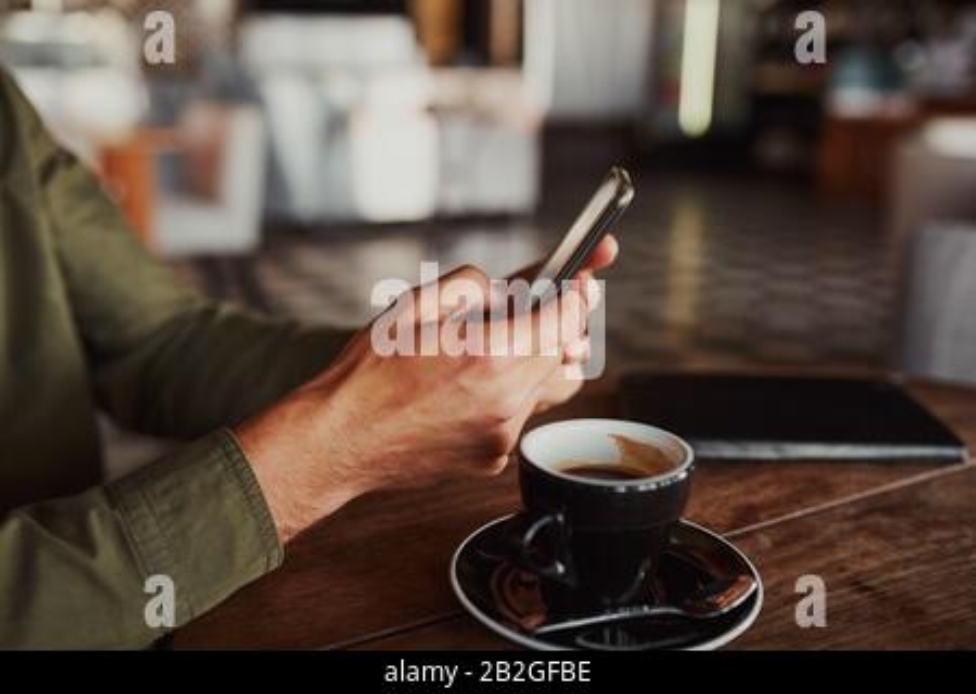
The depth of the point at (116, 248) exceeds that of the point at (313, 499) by 31.1 centimetres.
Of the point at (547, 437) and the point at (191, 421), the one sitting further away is the point at (191, 421).
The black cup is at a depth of 74.8 centimetres.
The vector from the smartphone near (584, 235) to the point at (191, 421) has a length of 37.7 centimetres.
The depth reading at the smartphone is 82.6 centimetres.
